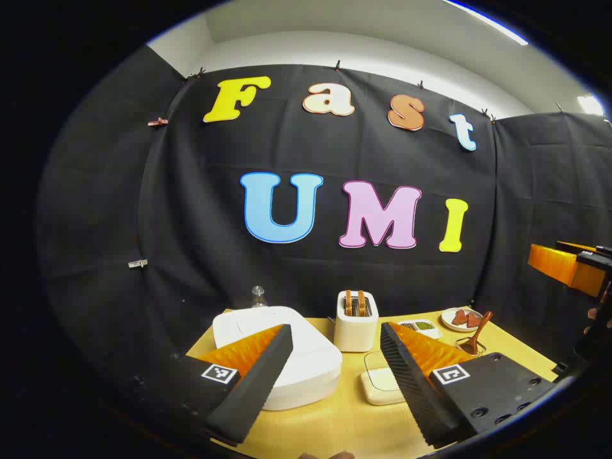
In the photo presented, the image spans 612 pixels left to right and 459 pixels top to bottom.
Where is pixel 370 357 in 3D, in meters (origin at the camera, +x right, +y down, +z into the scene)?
(0.185, 0.458, 0.496)

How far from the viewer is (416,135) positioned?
0.773 meters

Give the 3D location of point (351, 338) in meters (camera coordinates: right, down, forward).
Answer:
(0.123, 0.364, 0.506)

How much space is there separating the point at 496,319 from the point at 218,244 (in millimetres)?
1352

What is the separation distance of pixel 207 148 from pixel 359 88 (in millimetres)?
774

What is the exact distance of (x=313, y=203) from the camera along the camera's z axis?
80.5 cm

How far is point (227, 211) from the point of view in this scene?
80.0cm

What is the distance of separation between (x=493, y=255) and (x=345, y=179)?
2.880 feet

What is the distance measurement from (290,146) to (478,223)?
0.986 metres

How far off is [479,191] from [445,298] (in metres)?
0.649

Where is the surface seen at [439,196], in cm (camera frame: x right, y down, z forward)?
(59.5, -17.9, 76.5)

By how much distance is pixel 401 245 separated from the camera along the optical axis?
0.785 meters

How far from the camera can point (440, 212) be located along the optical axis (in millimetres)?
768

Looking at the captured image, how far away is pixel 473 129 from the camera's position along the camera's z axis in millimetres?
689

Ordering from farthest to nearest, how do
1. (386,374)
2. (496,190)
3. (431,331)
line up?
1. (496,190)
2. (431,331)
3. (386,374)

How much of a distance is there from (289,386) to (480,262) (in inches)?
41.89

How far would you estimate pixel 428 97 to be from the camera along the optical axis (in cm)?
73.0

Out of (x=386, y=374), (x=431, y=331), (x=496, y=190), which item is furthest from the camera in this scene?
(x=496, y=190)

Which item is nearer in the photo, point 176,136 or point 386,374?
point 386,374

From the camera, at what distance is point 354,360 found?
0.492m

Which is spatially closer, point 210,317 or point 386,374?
point 386,374

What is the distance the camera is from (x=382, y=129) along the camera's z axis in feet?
2.507
